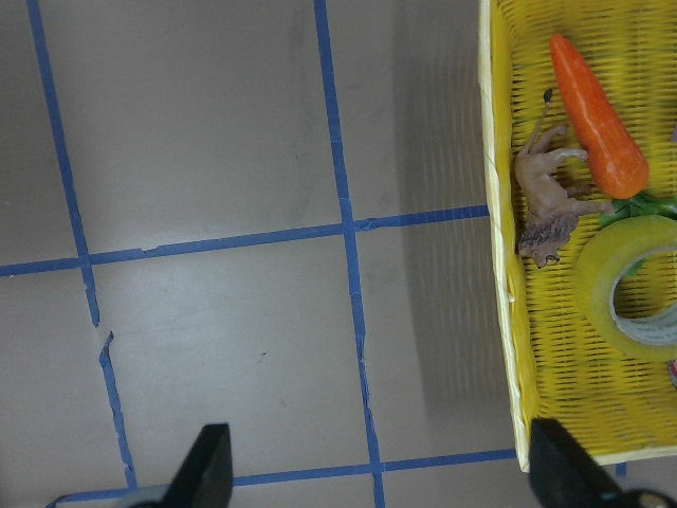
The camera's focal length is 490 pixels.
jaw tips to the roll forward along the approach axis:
8.9 inches
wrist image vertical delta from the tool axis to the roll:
up: 1.7 inches
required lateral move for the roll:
right
